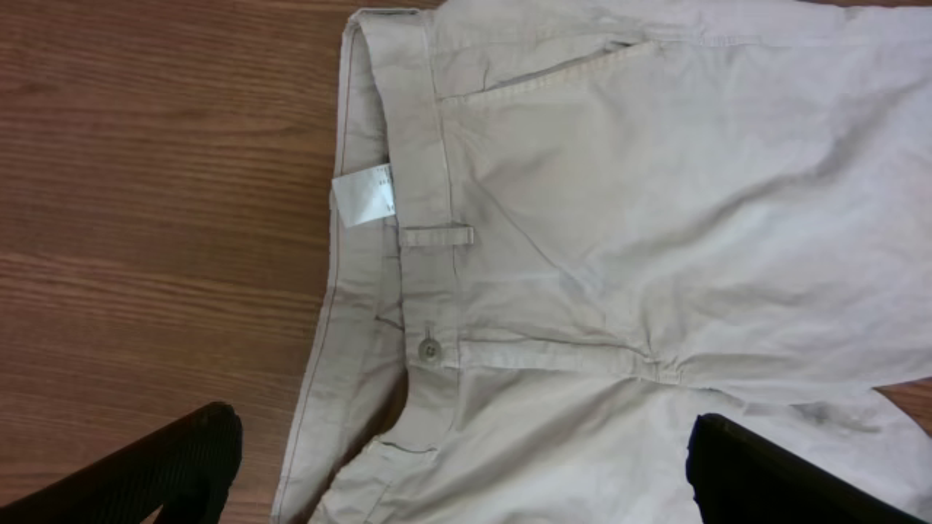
In which horizontal direction in the image must the white label be moved to line up with the gripper?
Answer: Right
On the screen, to get to the white label, which vertical direction does the button need to take?
Answer: Up
For the gripper to line itself up with the button, does it need to move left or right?
Answer: Left
